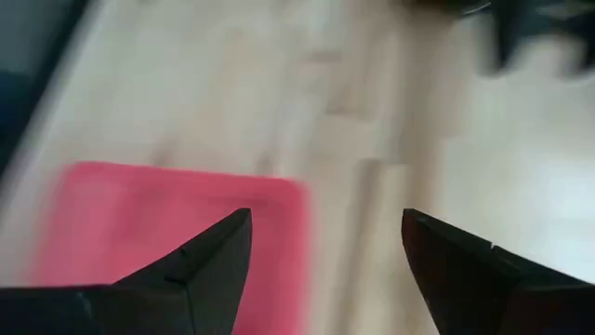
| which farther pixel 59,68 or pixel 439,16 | pixel 439,16 |
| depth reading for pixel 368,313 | 27.6 centimetres |
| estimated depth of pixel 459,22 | 35.9 centimetres |
